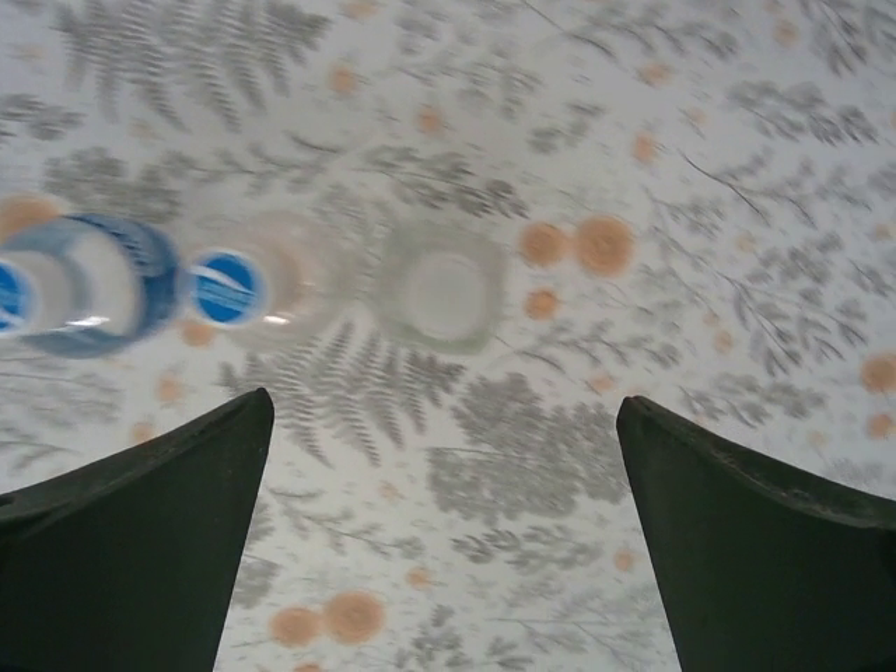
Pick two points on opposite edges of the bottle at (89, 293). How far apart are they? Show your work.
Actual size ≈ 6.0 cm
Opposite edges: (89, 214), (89, 356)
Apparent size = 356 − 214 = 142 px
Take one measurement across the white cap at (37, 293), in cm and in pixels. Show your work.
Actual size ≈ 2.8 cm
Opposite edges: (37, 252), (37, 332)
Apparent size = 332 − 252 = 80 px
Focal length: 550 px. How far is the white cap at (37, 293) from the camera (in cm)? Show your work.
Depth = focal length × actual size / apparent size = 550 × 2.8 / 80 = 19.2 cm
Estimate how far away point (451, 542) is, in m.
0.377
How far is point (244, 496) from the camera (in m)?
0.129
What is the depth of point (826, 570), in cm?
6.7
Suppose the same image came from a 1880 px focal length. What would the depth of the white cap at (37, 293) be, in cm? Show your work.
Depth = focal length × actual size / apparent size = 1880 × 2.8 / 80 = 65.8 cm
